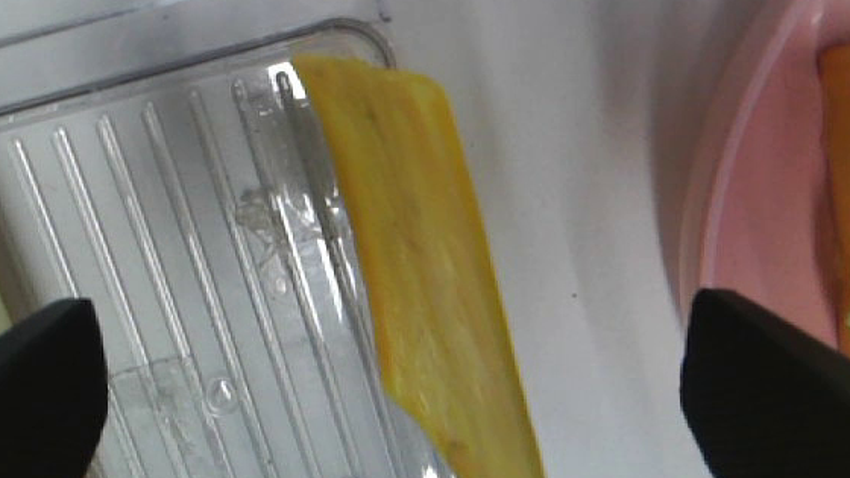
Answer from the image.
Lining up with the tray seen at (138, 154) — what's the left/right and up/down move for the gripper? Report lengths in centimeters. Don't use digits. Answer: left: six centimetres / up: one centimetre
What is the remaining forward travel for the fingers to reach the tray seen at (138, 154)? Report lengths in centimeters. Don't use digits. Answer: seven centimetres
